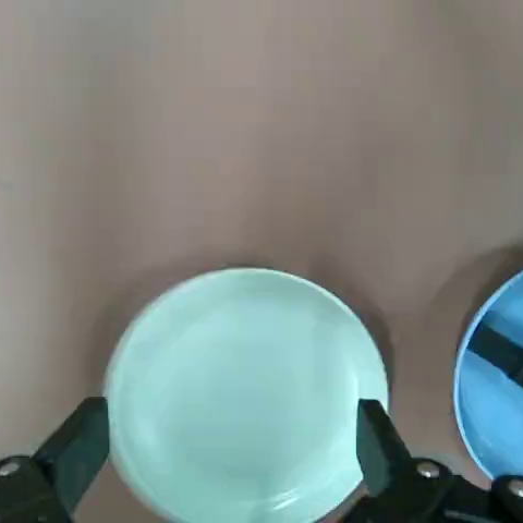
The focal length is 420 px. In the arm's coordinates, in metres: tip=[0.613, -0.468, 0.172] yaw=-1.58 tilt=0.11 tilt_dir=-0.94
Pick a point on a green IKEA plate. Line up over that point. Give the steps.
Green IKEA plate: pixel (238, 378)
Spot straight below the gripper: (232, 322)
Gap right in the image ≈ 0.004 m
Gap up in the image ≈ -0.045 m
Image right, in the arm's axes = (cos(yaw), sin(yaw)) = (cos(-1.58), sin(-1.58)) = (-0.009, -1.000)
Image up, in the arm's axes = (-sin(yaw), cos(yaw)) = (1.000, -0.009)
Move = gap right × image right + gap up × image up = 0.004 × (-0.009, -1.000) + (-0.045) × (1.000, -0.009) = (-0.045, -0.004) m
Goal = tip + move = (0.613, -0.468) + (-0.045, -0.004) = (0.568, -0.472) m
Length of the move = √((-0.045)² + (-0.004)²) = 0.045 m
Lined up before the move (within 0.02 m)? 0.045 ≥ 0.02, so no
